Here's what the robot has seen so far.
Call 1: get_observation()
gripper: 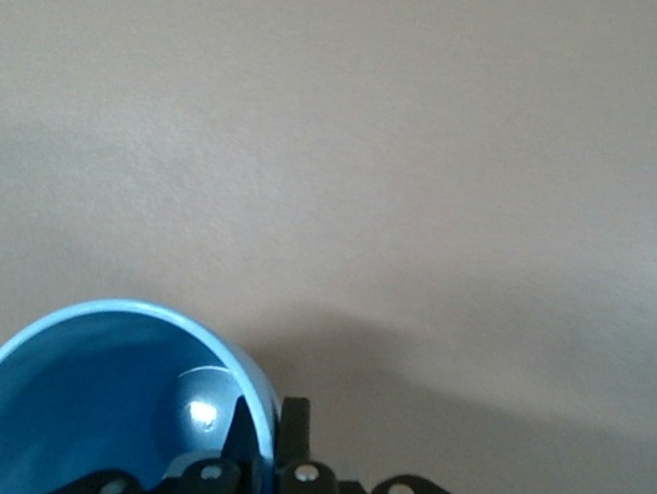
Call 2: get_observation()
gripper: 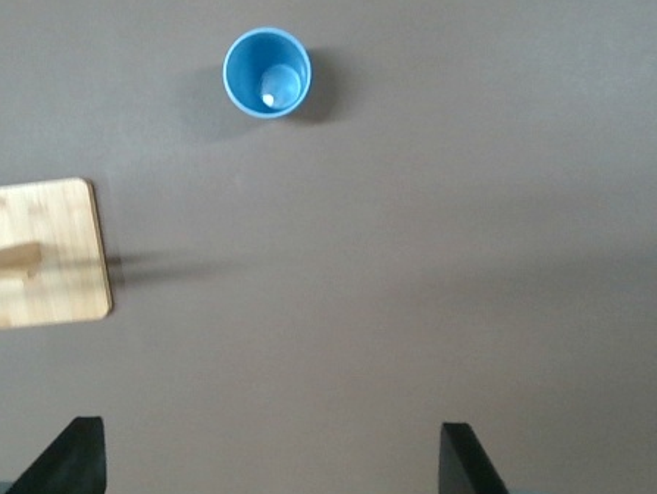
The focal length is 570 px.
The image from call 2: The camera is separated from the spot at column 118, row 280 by 64.7 centimeters.
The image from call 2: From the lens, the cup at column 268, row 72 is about 60.8 centimeters away.
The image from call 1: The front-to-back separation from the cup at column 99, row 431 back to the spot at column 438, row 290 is 5.5 centimeters.
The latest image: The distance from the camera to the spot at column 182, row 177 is 62.7 centimeters.
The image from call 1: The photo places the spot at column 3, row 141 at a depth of 25.9 centimeters.
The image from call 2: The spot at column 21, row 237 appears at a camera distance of 63.0 centimeters.
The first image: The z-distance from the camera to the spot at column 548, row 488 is 23.6 centimeters.
